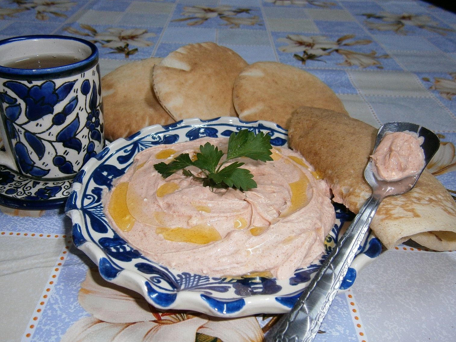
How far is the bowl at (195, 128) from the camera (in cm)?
29.4
